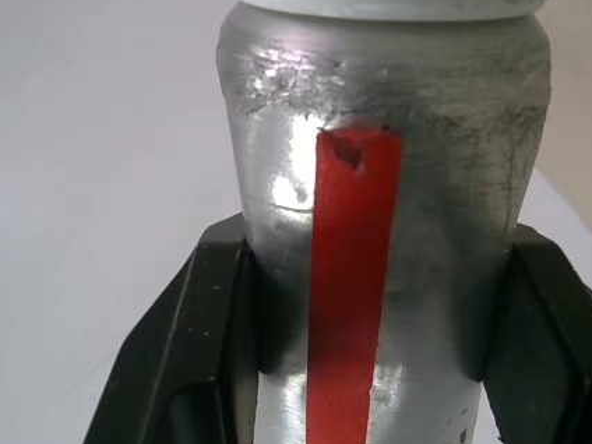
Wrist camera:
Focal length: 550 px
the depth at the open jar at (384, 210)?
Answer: 6.5 cm
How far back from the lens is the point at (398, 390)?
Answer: 8.2 cm
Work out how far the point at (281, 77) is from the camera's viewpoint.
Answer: 6.3 cm
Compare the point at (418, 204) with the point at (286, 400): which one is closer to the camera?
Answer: the point at (418, 204)
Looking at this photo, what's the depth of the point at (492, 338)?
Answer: 8.5 cm
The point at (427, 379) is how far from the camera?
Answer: 8.2 cm
